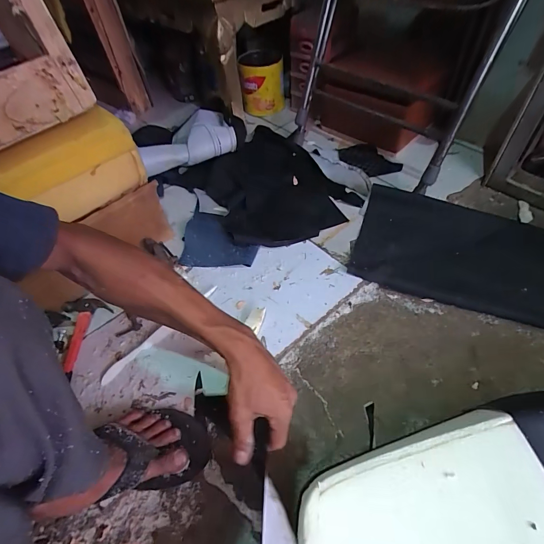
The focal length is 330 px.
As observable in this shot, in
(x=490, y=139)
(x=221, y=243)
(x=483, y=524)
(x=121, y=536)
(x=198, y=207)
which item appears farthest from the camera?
(x=490, y=139)

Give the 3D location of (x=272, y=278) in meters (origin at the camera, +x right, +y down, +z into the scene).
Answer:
(0.001, 0.015, 0.702)

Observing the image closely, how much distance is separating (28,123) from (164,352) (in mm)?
423

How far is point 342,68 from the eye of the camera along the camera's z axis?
31.23 inches

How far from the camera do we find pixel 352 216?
0.806 m

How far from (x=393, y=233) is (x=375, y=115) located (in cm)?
31.4

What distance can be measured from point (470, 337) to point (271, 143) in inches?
26.91

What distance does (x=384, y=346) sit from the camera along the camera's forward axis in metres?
0.610

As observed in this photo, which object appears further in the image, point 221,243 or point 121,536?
point 221,243

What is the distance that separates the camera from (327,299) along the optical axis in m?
0.665

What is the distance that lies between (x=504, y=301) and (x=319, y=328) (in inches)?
14.42

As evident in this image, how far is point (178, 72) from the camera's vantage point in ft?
3.450

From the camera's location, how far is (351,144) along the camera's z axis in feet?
3.213

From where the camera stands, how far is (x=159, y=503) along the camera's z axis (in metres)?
0.482

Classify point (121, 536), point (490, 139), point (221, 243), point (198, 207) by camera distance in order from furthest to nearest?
point (490, 139) > point (198, 207) > point (221, 243) > point (121, 536)

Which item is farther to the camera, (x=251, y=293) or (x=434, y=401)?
(x=251, y=293)

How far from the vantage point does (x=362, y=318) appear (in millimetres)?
656

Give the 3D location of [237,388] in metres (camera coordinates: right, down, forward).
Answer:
(-0.040, 0.134, 0.378)

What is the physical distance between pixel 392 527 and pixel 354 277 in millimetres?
424

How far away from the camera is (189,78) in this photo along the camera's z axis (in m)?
1.048

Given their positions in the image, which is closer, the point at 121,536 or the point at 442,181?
the point at 121,536

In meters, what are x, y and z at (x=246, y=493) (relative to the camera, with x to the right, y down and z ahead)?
(-0.038, 0.329, 0.486)

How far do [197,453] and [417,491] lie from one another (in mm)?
313
